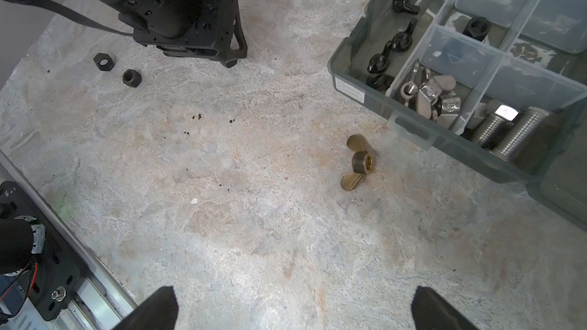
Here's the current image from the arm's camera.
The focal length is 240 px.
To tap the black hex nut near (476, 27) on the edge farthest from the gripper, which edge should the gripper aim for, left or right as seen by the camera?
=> Right
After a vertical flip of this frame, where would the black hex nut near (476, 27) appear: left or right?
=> Right
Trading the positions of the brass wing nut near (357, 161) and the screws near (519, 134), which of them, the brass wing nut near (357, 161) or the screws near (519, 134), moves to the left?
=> The screws
